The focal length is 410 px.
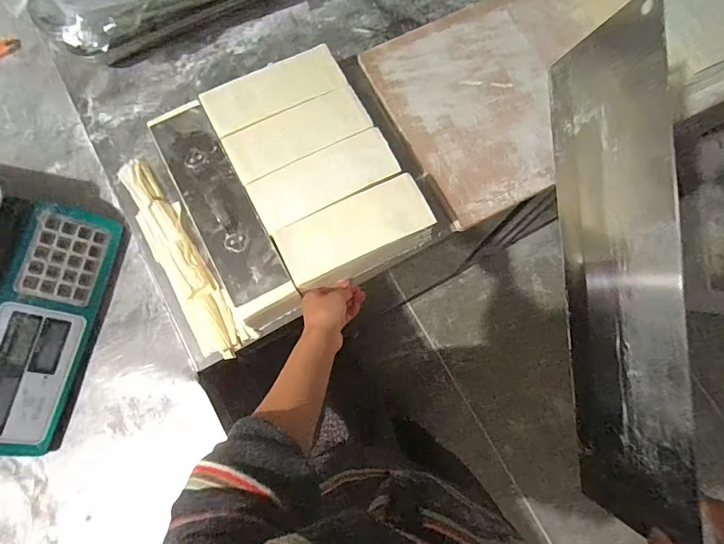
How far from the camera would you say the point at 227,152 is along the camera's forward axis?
0.572m

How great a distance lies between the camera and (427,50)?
2.311 feet

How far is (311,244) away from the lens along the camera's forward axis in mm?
545

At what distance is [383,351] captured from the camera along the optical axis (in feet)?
4.453

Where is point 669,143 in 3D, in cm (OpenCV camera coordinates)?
(22.8, -9.5, 31.1)

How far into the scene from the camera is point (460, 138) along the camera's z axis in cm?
65.7

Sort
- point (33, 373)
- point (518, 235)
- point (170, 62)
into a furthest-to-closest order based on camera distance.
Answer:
point (518, 235)
point (170, 62)
point (33, 373)

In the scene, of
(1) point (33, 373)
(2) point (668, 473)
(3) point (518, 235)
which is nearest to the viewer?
(2) point (668, 473)

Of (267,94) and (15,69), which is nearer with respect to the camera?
(267,94)

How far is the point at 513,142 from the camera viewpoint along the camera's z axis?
2.145 feet

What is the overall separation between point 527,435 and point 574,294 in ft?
3.518

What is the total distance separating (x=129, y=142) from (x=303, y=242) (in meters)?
0.365

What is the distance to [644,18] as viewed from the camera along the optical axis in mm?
325

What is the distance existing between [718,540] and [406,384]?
1.071 metres

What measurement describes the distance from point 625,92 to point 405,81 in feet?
1.322

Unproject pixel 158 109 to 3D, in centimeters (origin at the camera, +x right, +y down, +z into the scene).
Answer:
(-34.1, -27.1, 68.2)

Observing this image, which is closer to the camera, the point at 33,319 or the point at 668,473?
the point at 668,473

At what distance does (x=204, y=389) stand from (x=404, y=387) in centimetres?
88.0

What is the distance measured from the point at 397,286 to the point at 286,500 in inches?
42.03

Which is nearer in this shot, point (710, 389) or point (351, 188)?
point (351, 188)

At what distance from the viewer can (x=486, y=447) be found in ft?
4.215

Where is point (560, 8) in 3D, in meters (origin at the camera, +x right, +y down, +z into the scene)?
(0.332, -0.441, 0.705)

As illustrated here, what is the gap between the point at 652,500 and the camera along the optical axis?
0.345m
